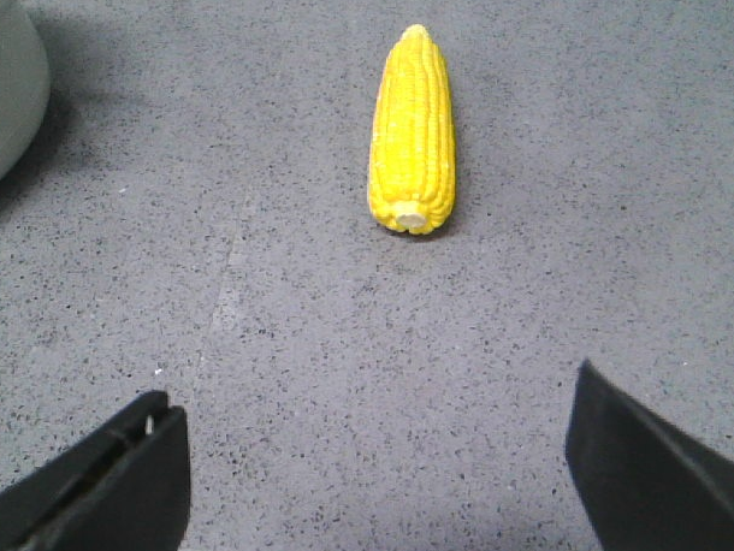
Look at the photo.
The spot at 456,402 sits 11.8 inches from the camera.
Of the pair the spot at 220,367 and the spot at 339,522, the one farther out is the spot at 220,367.
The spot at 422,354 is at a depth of 12.4 inches.
